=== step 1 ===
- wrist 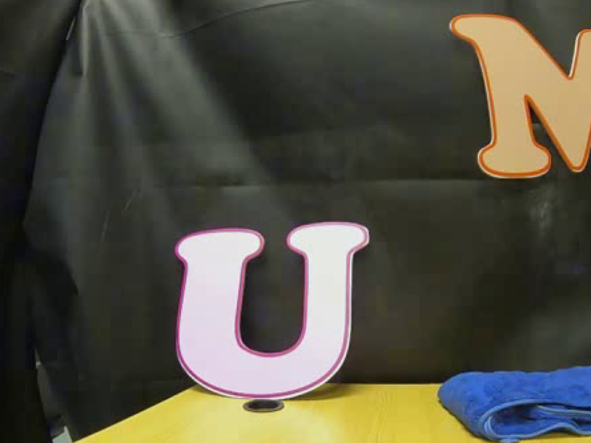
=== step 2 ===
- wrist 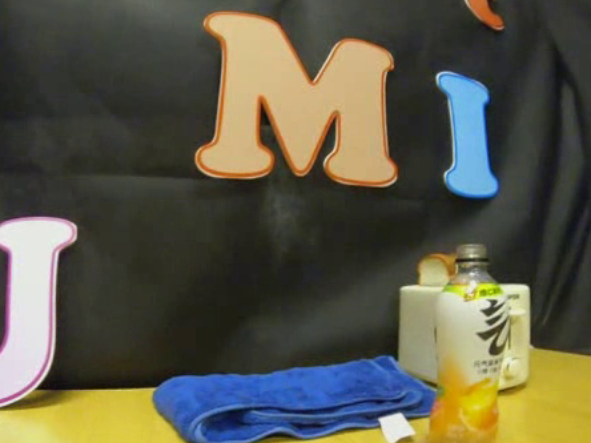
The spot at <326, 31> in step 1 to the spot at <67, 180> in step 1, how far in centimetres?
~61.1 centimeters.
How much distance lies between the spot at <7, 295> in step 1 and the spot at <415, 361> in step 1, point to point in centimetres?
~79.0 centimeters.
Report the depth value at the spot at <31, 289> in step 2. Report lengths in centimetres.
~54.5 centimeters.
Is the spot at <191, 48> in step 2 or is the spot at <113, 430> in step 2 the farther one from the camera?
The spot at <191, 48> in step 2.
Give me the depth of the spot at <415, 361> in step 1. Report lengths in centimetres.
~58.9 centimeters.
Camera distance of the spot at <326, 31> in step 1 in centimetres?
~71.3 centimeters.
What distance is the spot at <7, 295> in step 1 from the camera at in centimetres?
~71.7 centimeters.
